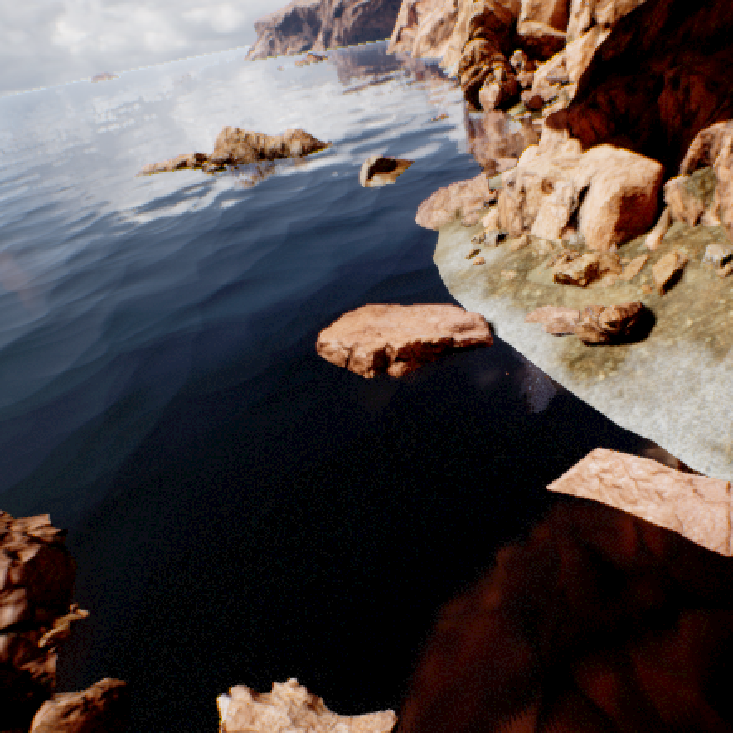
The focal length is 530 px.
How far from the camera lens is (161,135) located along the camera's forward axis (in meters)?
72.3

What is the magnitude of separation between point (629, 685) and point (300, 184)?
3441cm

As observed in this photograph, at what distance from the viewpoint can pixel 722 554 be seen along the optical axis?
320 inches

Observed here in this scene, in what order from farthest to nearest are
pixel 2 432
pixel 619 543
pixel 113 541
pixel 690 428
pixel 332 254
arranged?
pixel 332 254, pixel 2 432, pixel 113 541, pixel 690 428, pixel 619 543

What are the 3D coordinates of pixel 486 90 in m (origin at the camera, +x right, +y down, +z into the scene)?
(9.85, -21.77, 43.51)

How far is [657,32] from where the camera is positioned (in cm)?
1663

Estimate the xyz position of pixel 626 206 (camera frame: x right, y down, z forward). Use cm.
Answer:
(724, -439, 1440)

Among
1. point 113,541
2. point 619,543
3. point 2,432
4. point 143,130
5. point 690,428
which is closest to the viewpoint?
point 619,543

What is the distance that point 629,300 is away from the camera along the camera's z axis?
44.1 ft

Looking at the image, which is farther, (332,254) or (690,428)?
(332,254)

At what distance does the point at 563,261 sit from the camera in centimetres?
1572

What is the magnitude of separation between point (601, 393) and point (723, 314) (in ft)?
10.6

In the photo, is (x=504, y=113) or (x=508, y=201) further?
(x=504, y=113)

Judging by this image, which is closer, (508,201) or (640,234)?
(640,234)

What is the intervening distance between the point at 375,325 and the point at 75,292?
17.3m

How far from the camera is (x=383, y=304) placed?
1895 centimetres

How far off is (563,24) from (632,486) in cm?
4679

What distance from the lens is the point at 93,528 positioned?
1250 cm

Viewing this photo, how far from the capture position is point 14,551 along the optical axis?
36.6 ft

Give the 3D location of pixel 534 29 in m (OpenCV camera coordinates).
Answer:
(13.76, -26.81, 43.76)

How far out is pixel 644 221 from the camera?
47.5 ft

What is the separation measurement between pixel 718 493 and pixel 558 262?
9.28m

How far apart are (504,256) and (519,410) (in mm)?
7849
